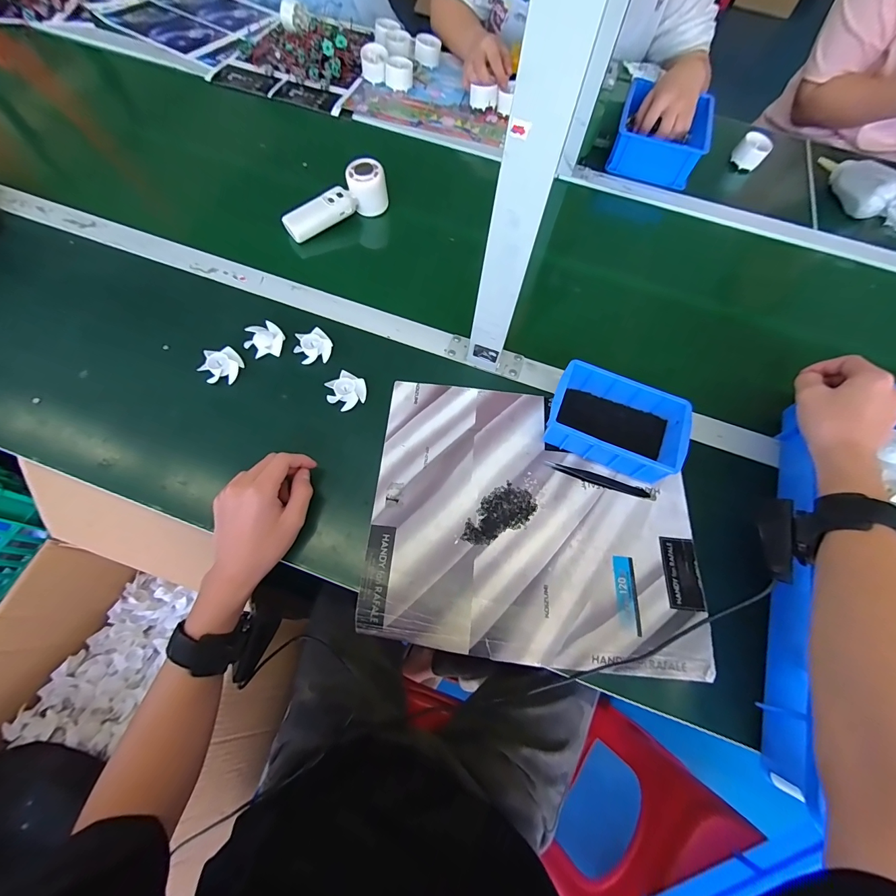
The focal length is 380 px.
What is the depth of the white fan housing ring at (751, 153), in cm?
68.7
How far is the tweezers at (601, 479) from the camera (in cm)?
43.0
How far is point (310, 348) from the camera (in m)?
0.470
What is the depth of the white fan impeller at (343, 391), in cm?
45.5
